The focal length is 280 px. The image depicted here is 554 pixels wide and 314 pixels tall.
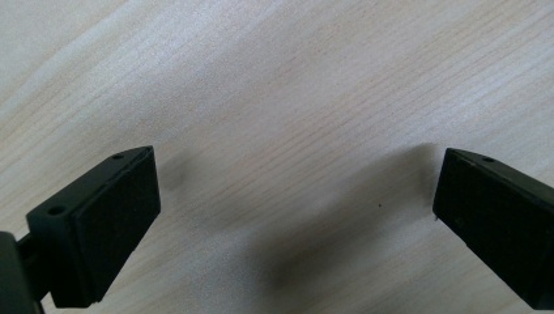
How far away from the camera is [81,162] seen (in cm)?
10.8

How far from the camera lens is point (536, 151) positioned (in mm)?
100

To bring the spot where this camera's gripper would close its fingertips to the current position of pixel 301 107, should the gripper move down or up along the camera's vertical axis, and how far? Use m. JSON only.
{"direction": "up", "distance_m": 0.020}

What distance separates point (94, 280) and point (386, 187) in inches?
3.63

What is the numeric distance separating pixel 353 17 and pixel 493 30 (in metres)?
0.047

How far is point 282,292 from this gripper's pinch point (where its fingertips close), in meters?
0.053

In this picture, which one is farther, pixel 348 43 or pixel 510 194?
pixel 348 43

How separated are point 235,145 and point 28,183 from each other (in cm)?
8.4

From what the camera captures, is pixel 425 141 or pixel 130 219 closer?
pixel 130 219

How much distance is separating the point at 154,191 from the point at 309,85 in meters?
0.062

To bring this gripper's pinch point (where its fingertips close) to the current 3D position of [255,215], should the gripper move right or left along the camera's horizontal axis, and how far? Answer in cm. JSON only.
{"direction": "left", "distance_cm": 1.8}

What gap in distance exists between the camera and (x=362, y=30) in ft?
0.318

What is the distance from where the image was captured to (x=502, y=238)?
6.5cm

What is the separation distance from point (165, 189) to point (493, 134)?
0.122 m

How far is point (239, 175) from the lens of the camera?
4.19 inches

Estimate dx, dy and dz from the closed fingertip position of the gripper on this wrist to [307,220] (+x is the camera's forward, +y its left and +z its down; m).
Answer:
(-0.004, -0.002, 0.022)

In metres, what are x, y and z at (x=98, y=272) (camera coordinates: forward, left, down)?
(0.062, 0.039, 0.025)

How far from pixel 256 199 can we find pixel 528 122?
0.100 metres

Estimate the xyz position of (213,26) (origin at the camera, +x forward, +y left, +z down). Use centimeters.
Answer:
(9.9, 2.2, -4.6)

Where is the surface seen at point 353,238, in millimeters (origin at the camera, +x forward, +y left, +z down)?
(108, -29, 31)

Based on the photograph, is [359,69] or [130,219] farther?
[359,69]

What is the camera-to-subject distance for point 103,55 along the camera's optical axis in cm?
10.2

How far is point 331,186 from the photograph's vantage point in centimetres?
10.6

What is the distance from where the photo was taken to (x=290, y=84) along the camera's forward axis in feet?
0.330

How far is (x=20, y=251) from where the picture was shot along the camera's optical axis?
53mm
